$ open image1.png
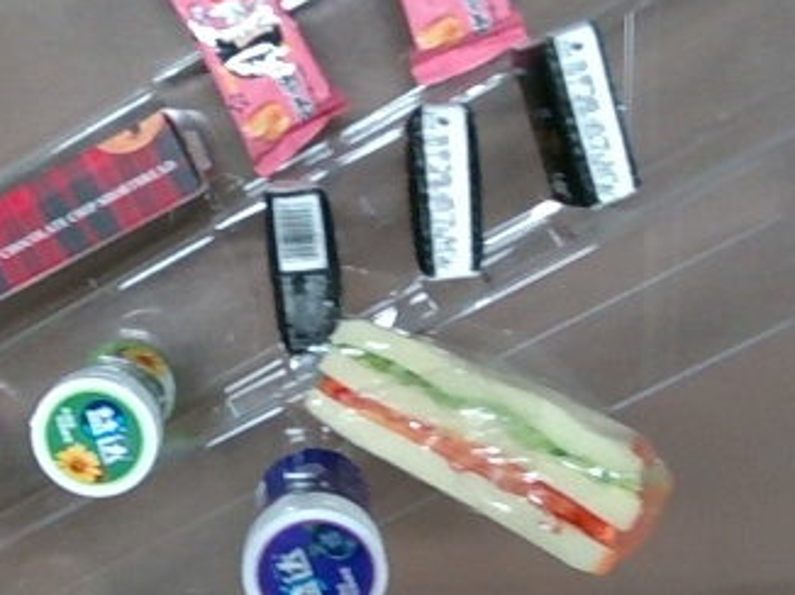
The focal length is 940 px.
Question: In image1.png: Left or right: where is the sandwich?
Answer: right

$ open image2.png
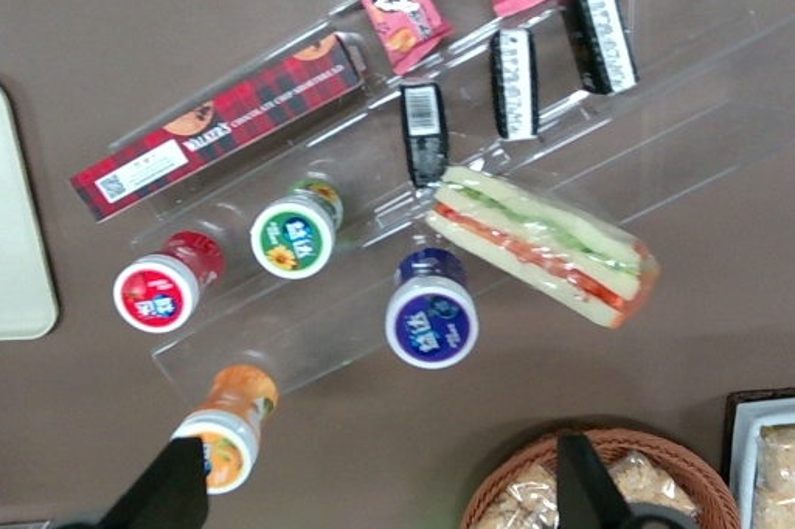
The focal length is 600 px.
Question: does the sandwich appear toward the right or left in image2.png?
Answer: right

